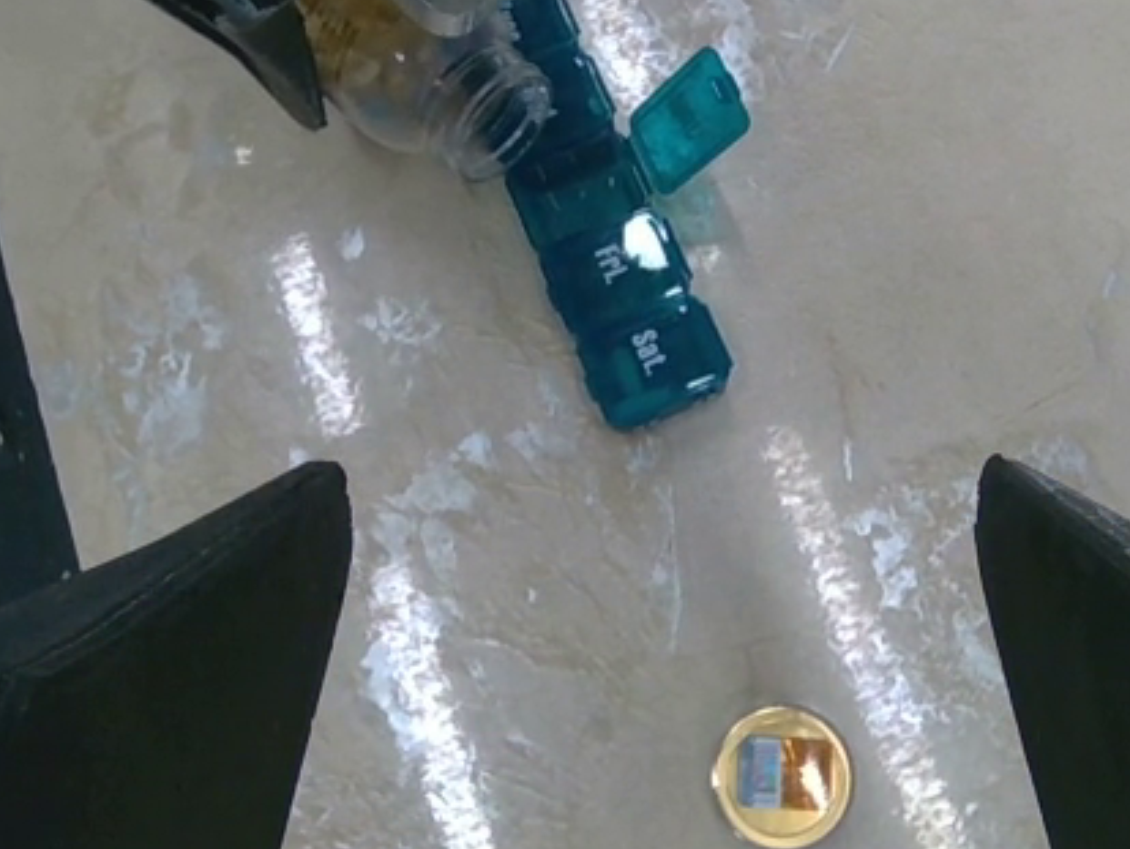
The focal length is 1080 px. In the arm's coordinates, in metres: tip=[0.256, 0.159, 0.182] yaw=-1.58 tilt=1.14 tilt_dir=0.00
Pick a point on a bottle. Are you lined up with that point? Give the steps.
Bottle: at (465, 99)
Where the gripper would land, going straight down: (673, 567)
Gap right in the picture ≈ -0.055 m
Gap up in the picture ≈ 0.120 m
Picture right, in the arm's axes = (cos(yaw), sin(yaw)) = (cos(-1.58), sin(-1.58)) = (-0.009, -1.000)
Picture up, in the arm's axes = (-sin(yaw), cos(yaw)) = (1.000, -0.009)
Move = gap right · picture right + gap up · picture up = -0.055 · (-0.009, -1.000) + 0.120 · (1.000, -0.009) = (0.120, 0.054) m
New position = tip + move = (0.256, 0.159) + (0.120, 0.054) = (0.376, 0.213) m
Length of the move = √(0.120² + 0.054²) = 0.132 m
Lined up (within 0.02 m)? 0.132 ≥ 0.02, so no
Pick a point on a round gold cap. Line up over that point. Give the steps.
Round gold cap: at (779, 776)
Where the gripper would land, going straight down: (673, 567)
Gap right in the picture ≈ 0.030 m
Gap up in the picture ≈ -0.056 m
Picture right, in the arm's axes = (cos(yaw), sin(yaw)) = (cos(-1.58), sin(-1.58)) = (-0.009, -1.000)
Picture up, in the arm's axes = (-sin(yaw), cos(yaw)) = (1.000, -0.009)
Move = gap right · picture right + gap up · picture up = 0.030 · (-0.009, -1.000) + (-0.056) · (1.000, -0.009) = (-0.056, -0.029) m
New position = tip + move = (0.256, 0.159) + (-0.056, -0.029) = (0.200, 0.130) m
Length of the move = √((-0.056)² + (-0.029)²) = 0.063 m
Lined up before moving (within 0.02 m)? 0.063 ≥ 0.02, so no
